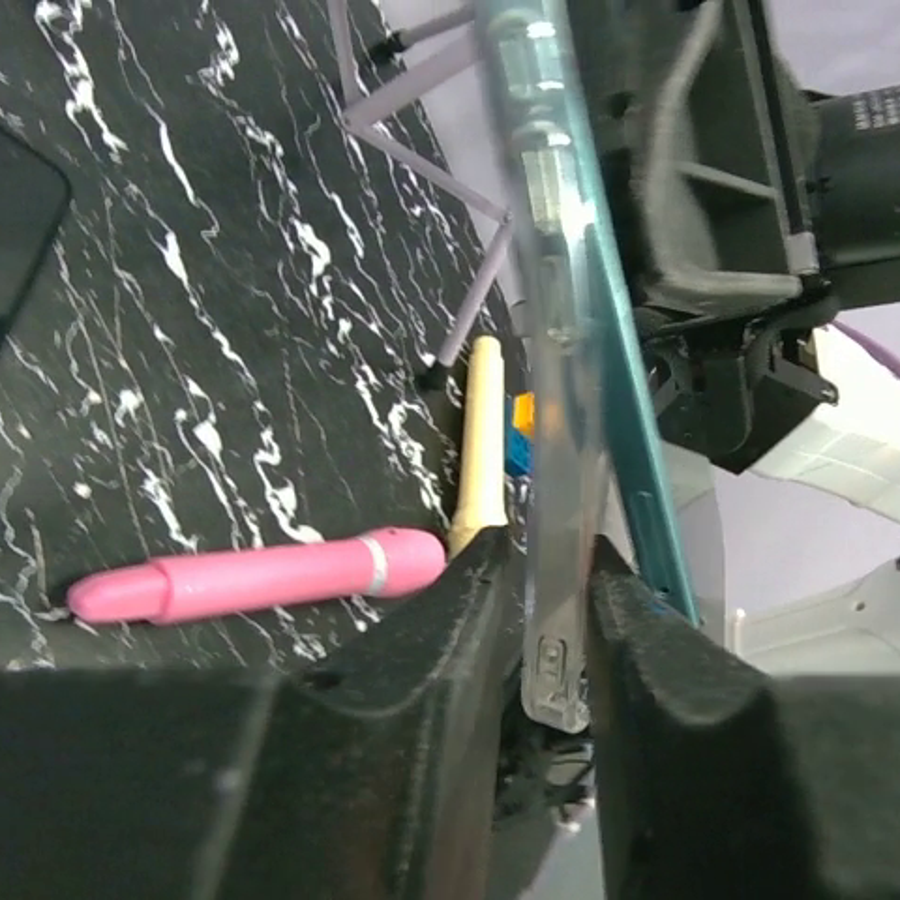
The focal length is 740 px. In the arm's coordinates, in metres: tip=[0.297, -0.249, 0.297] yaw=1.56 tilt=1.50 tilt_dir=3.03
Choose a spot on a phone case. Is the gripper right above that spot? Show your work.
Phone case: pixel (550, 282)
Going straight down, the gripper lands: left of the picture
Offset right in the picture: about -0.056 m (as if seen from straight overhead; perspective puts the point's pixel right of the landing spot)
Offset up in the picture: about 0.005 m
Picture right, in the arm's axes = (cos(yaw), sin(yaw)) = (cos(1.56), sin(1.56)) = (0.011, 1.000)
Picture up, in the arm's axes = (-sin(yaw), cos(yaw)) = (-1.000, 0.011)
Move = offset right * picture right + offset up * picture up = -0.056 * (0.011, 1.000) + 0.005 * (-1.000, 0.011) = (-0.006, -0.056) m
Target = tip + move = (0.297, -0.249) + (-0.006, -0.056) = (0.291, -0.305) m
Distance to move = sqrt((-0.006)^2 + (-0.056)^2) = 0.056 m
Lined up (within 0.02 m)? 0.056 >= 0.02, so no
